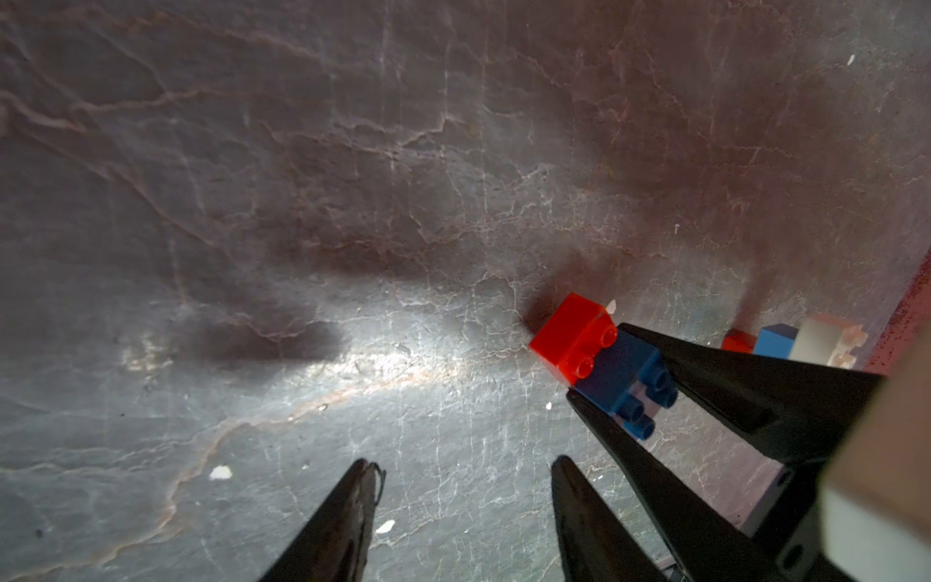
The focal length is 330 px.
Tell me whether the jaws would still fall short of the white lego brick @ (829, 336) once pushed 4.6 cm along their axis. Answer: yes
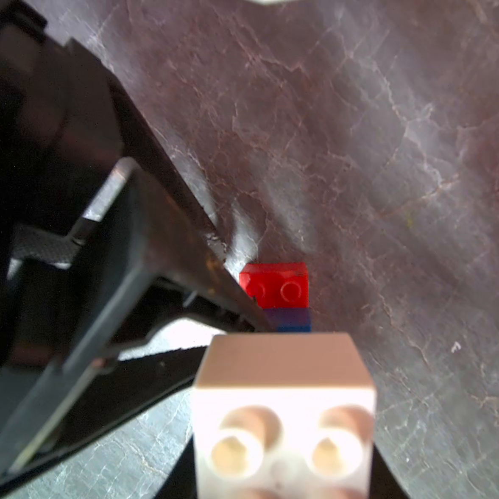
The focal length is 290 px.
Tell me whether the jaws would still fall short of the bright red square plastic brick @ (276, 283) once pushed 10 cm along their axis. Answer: no
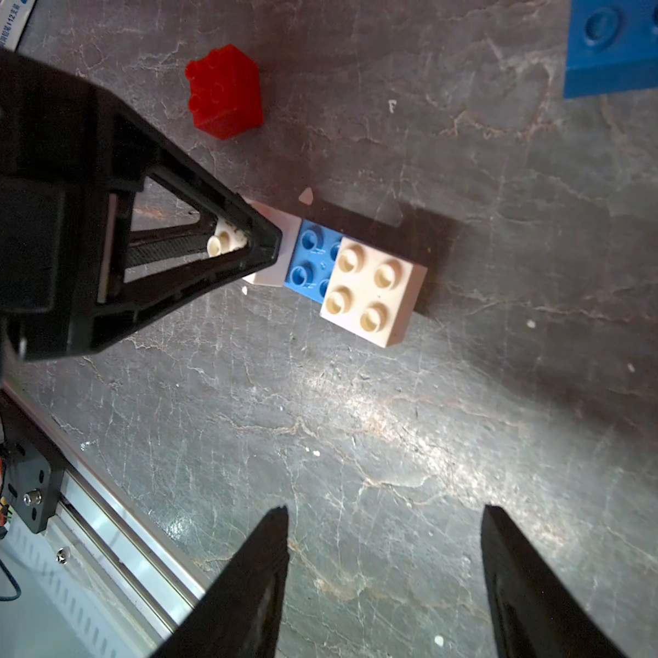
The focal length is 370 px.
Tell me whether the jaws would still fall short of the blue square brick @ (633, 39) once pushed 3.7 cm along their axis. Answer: yes
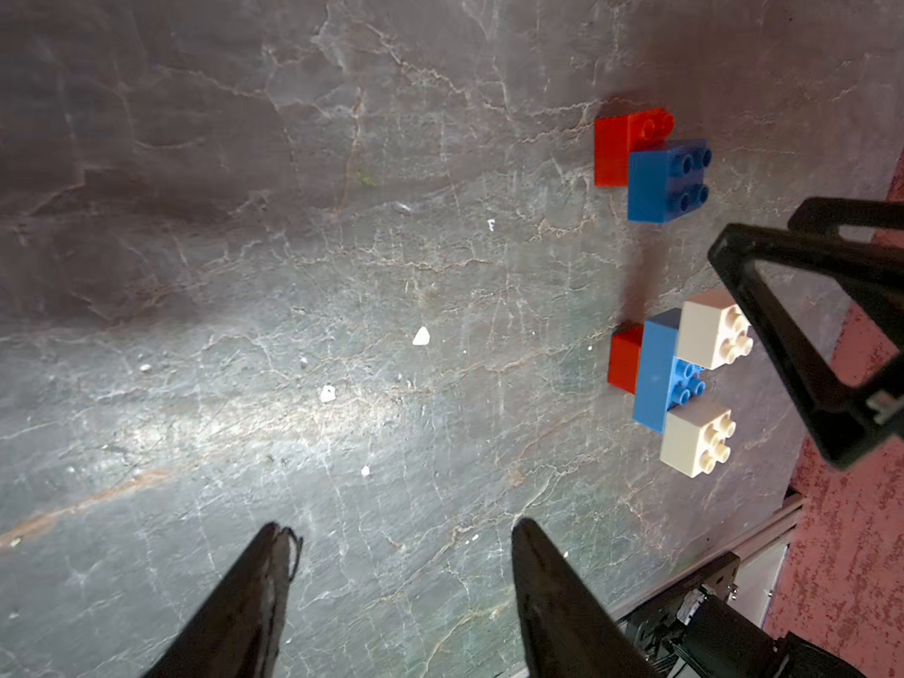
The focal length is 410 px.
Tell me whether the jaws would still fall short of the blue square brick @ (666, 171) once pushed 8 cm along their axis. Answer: yes
